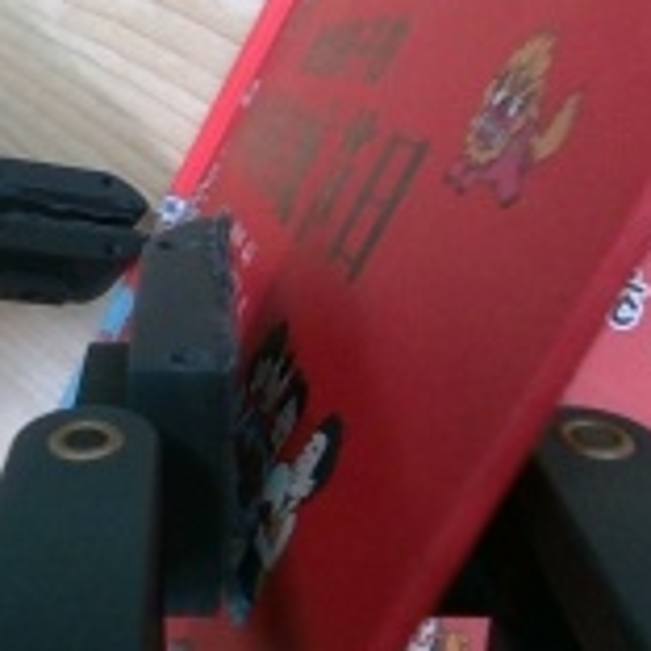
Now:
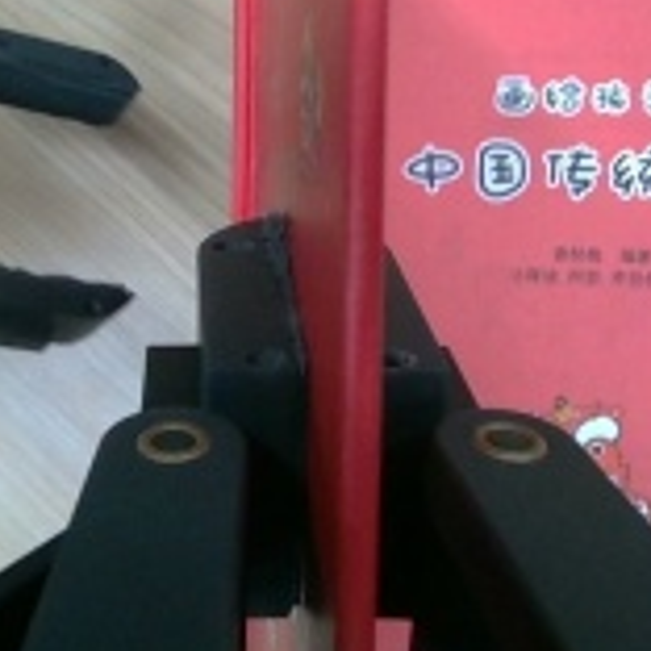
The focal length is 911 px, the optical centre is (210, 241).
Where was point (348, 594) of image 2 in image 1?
on the gripper
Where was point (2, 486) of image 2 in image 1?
out of view
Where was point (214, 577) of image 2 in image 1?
on the gripper
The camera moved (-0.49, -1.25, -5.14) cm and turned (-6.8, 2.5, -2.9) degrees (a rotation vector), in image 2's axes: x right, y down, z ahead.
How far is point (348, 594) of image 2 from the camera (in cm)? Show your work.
In image 1: it moves with the camera, so can't triangulate
Estimated depth ≈ 6.8 cm
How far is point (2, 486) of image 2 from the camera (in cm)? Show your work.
In image 1: out of view, so can't triangulate
Estimated depth ≈ 30.5 cm
